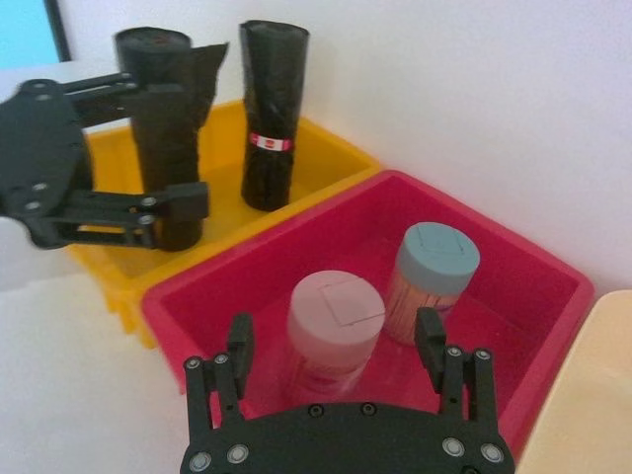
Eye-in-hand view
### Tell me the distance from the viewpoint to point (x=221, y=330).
around 26.2 cm

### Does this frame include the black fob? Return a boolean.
false

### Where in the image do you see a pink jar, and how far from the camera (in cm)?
(x=333, y=302), 20.1 cm

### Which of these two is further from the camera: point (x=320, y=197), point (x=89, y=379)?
point (x=320, y=197)

